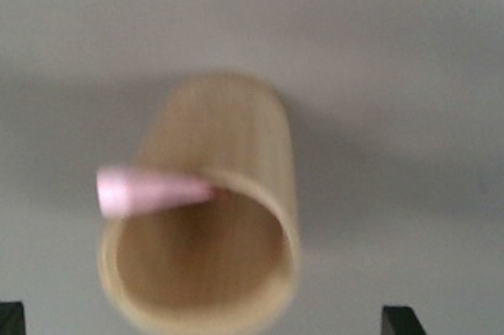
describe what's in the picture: A blurry view of a light wood-coloured cylindrical cup on a grey surface, with a pink tapered object at its rim and dark gripper tips at the bottom corners.
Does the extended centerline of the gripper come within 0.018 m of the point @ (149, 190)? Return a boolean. False
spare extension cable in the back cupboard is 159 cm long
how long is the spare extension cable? 159 cm
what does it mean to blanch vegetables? Boil briefly, then chill in ice water
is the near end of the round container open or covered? It's open, you can see right into it.
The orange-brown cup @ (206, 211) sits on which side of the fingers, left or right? Left, no doubt.
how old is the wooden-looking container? Can't tell its age from the photo.
